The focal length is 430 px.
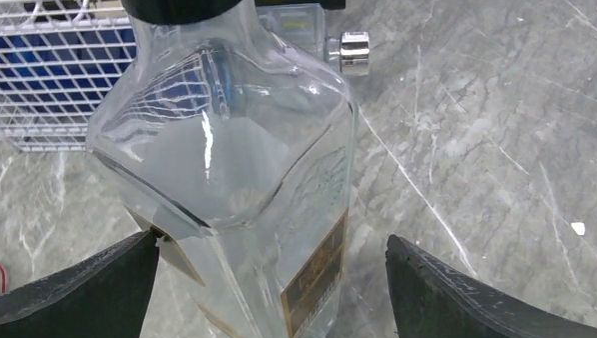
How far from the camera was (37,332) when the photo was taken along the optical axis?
0.244ft

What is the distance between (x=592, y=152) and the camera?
0.327 meters

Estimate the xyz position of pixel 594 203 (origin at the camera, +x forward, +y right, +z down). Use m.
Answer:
(0.304, 0.208, 0.024)

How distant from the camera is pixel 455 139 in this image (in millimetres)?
346

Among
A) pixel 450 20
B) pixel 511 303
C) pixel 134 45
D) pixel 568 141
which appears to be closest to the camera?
pixel 511 303

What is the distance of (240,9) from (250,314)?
10.2cm

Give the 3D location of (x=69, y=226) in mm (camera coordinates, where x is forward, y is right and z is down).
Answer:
(337, -183, 46)

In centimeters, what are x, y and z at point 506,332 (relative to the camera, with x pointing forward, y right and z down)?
(7.0, 3.4, 2.7)

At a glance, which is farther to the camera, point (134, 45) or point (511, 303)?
point (134, 45)

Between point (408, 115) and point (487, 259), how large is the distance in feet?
0.441

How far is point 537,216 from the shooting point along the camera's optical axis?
30.3cm

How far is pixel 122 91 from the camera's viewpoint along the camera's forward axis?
113mm

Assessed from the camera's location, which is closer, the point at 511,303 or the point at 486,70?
the point at 511,303

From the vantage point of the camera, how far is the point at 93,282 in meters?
0.097

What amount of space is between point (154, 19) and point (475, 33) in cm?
38.2

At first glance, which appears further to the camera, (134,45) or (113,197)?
(113,197)

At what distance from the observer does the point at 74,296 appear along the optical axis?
0.088 meters

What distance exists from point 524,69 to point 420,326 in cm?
33.8

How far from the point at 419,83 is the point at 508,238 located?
0.155 m

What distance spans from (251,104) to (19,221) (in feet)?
1.062

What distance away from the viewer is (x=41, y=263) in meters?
0.320

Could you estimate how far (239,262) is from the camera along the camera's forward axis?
0.124 metres

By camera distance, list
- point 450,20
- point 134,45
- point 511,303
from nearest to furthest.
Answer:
1. point 511,303
2. point 134,45
3. point 450,20
